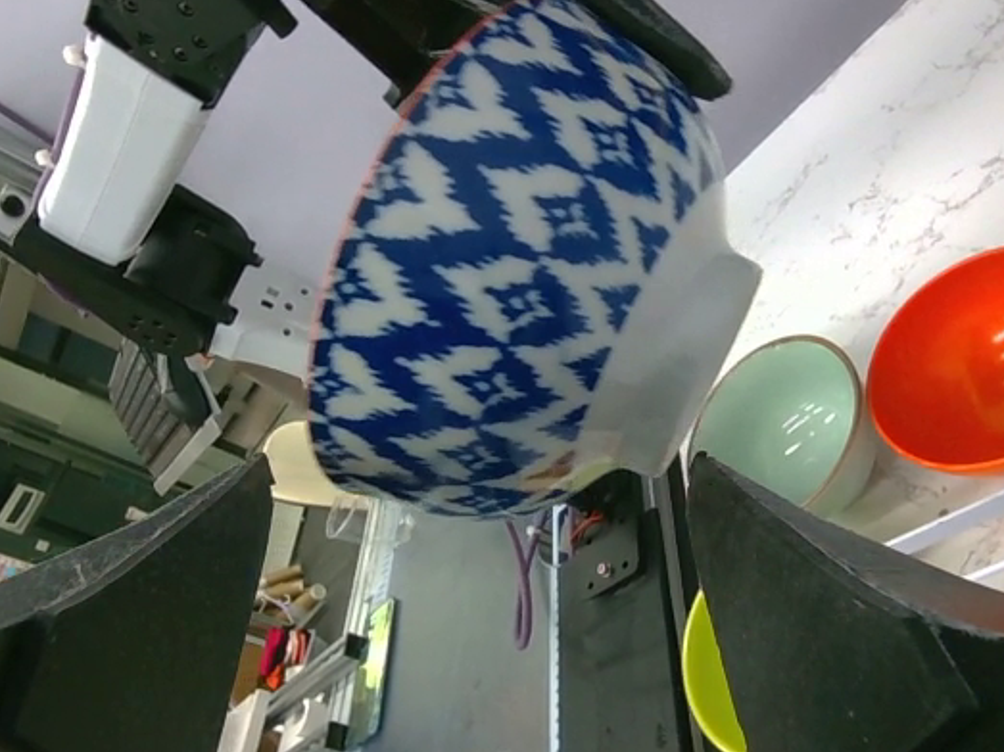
Q: How wide is the patterned bowl located at 536,300, for grasping purposes? Tell me briefly.
A: roughly 7.0 centimeters
Q: Tell me how far into the scene the patterned bowl located at 536,300 sits, measured from the camera. Tell me briefly.
A: Estimated at 11.7 centimeters.
